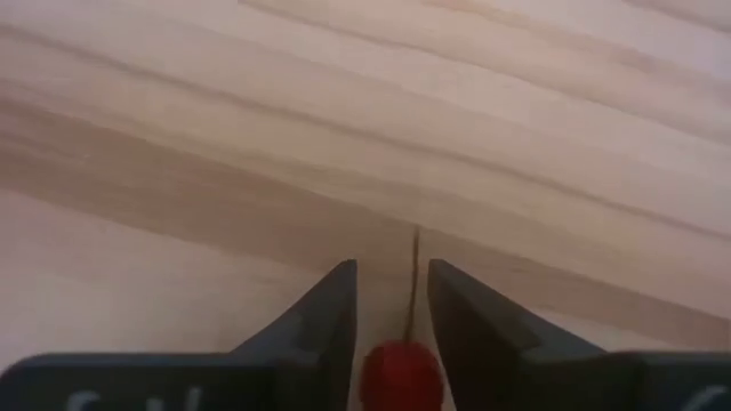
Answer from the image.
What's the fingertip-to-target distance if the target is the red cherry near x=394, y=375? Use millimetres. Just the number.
28
